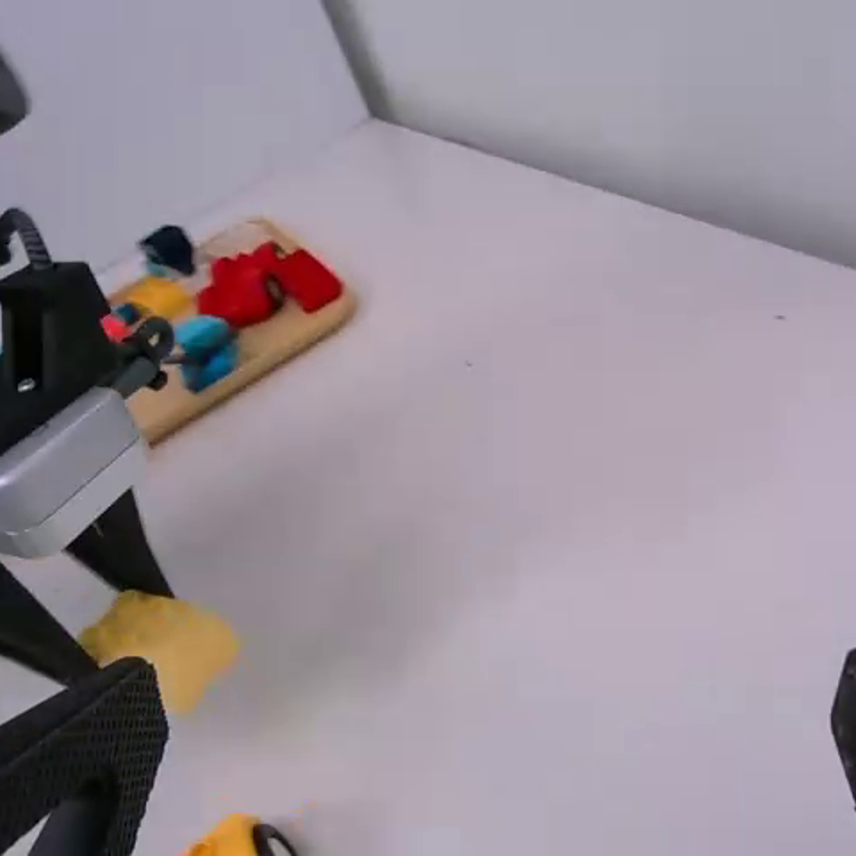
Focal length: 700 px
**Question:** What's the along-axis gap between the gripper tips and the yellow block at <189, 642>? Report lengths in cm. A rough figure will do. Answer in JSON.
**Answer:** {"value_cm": 12}

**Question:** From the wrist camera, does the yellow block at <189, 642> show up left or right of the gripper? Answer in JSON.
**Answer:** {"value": "left"}

